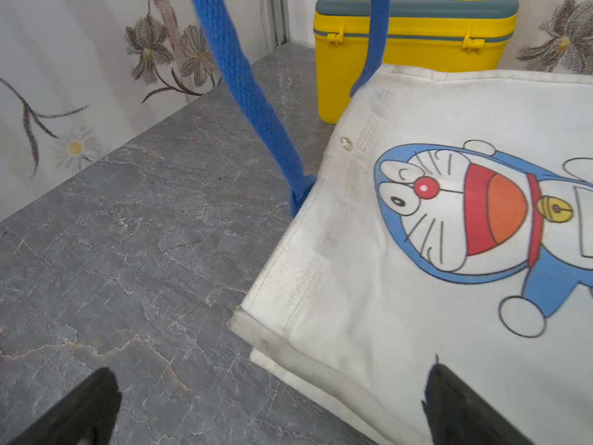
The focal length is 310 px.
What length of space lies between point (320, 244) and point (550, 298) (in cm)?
13.7

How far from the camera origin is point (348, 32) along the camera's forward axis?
36.8cm

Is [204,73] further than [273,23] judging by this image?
No

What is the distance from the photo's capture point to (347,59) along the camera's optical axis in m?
0.388

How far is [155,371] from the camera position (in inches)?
10.88

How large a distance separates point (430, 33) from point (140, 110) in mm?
483

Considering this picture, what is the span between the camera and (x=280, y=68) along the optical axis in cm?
61.1

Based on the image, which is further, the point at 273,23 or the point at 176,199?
the point at 273,23

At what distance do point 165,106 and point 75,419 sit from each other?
23.84 inches

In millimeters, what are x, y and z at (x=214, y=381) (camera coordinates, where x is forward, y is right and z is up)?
(271, -74, -130)

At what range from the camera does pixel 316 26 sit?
1.243 ft

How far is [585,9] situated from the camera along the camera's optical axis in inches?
15.82

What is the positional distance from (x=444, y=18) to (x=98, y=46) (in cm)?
49.0

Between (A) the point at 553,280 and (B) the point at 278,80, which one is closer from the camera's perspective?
(A) the point at 553,280

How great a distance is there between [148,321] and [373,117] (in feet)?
0.946

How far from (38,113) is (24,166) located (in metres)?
0.083

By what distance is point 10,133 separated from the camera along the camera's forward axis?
41.9 cm

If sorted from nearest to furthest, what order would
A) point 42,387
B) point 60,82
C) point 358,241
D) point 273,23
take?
point 358,241 < point 42,387 < point 60,82 < point 273,23

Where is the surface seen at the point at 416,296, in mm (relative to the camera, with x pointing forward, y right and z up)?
(205, 74, -43)

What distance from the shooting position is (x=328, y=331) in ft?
0.627

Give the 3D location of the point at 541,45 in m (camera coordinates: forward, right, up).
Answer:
(0.446, 0.328, 0.224)

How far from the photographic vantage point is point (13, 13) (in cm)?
36.6

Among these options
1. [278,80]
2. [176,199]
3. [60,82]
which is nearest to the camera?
[176,199]
